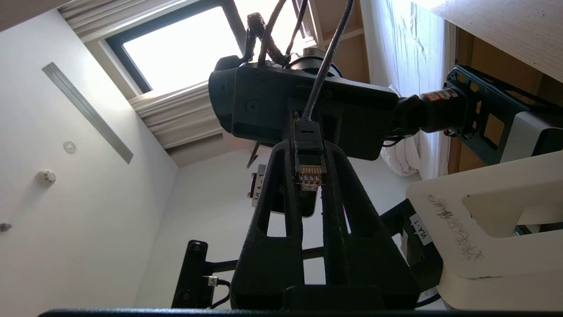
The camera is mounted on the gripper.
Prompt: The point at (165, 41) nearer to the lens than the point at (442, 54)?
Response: no

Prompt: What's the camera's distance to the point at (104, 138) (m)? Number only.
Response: 2.16

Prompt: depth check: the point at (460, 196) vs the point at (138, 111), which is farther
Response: point at (138, 111)

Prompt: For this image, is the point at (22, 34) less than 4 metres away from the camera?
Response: yes

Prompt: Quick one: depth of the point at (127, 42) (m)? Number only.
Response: 2.46

